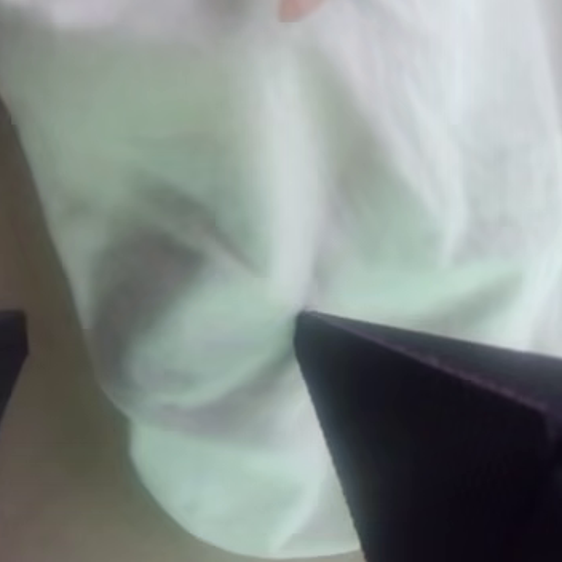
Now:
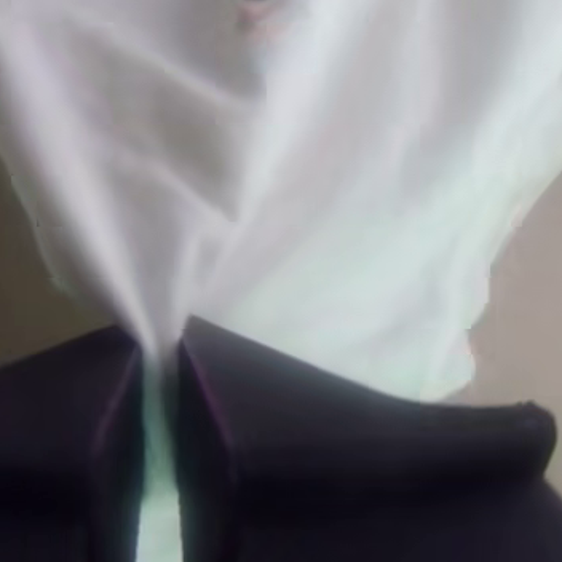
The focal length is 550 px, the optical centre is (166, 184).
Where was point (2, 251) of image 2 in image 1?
[11, 272]
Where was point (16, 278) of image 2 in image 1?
[30, 304]
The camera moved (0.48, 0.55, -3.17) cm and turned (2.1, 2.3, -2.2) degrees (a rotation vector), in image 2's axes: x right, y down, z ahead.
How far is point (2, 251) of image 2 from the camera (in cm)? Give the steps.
Same point in image 1: (11, 272)
Lens distortion: too large to triangulate
Depth by eye ≈ 17.2 cm
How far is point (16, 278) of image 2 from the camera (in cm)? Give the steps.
Same point in image 1: (30, 304)
Lens distortion: too large to triangulate
Depth by eye ≈ 17.1 cm
